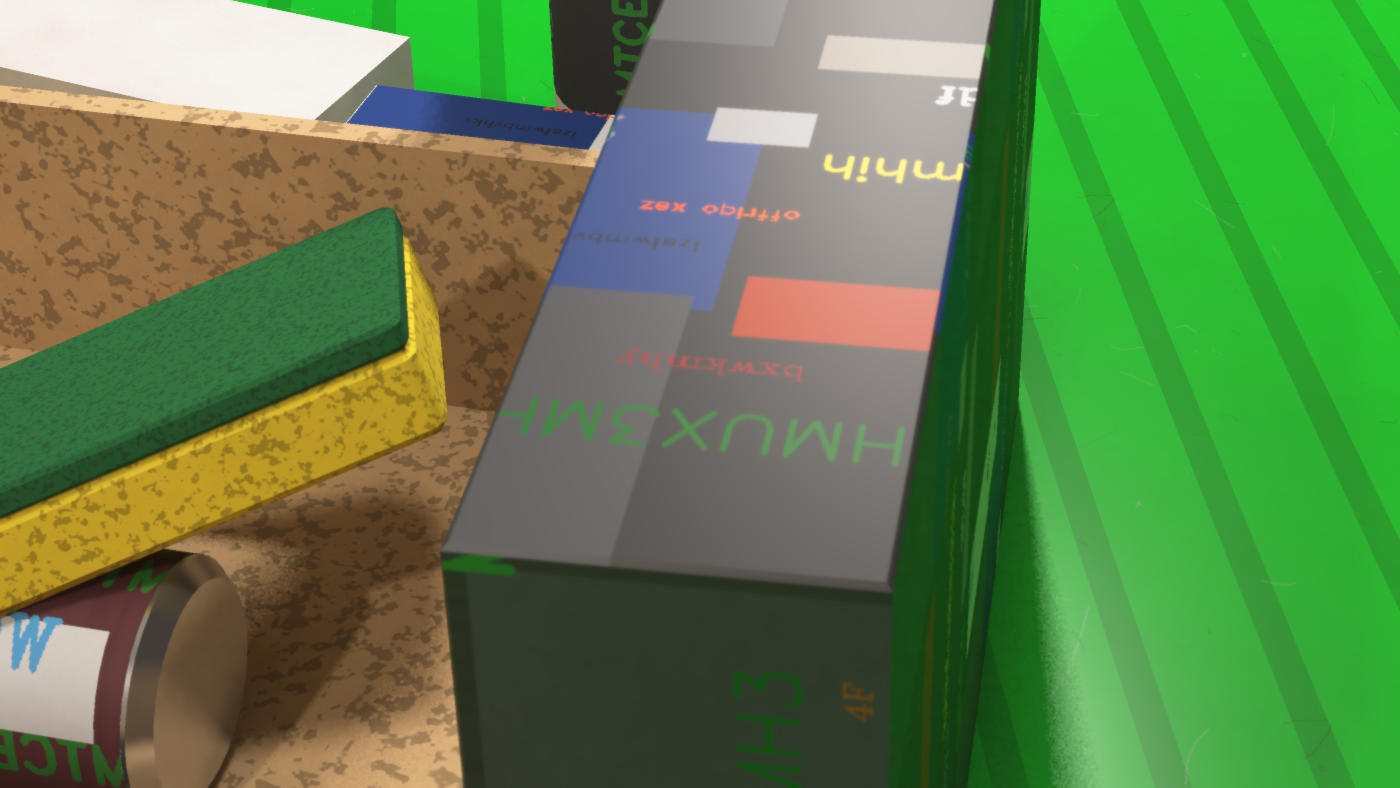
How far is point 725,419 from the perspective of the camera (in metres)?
0.336

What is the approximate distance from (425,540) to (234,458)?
11.2 centimetres

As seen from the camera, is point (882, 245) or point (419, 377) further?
point (419, 377)

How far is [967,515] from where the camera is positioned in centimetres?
46.2

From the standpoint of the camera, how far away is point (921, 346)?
34.8 centimetres

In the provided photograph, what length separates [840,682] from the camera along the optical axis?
31.8 cm

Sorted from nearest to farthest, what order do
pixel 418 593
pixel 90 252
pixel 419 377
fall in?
1. pixel 419 377
2. pixel 418 593
3. pixel 90 252

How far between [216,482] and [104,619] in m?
0.035

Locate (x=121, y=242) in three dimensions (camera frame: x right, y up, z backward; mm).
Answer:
(-140, 37, -654)

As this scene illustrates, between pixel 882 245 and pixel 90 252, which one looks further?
pixel 90 252

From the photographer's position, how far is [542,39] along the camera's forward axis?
2.688ft

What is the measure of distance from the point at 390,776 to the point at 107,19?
0.261m

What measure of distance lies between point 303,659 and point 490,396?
9.8cm

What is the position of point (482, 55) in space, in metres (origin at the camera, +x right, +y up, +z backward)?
(-0.065, 0.102, -0.812)

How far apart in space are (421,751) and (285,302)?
0.098m

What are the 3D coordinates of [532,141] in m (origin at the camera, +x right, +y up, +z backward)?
(-0.039, 0.059, -0.630)

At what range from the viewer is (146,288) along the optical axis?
0.660 m

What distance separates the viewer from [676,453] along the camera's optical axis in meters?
0.330

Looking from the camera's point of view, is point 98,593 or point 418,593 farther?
point 418,593

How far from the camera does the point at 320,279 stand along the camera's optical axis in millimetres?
539

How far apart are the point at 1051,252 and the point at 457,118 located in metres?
0.170

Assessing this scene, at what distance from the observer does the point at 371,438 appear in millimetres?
509

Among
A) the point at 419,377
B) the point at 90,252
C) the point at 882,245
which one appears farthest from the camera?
the point at 90,252
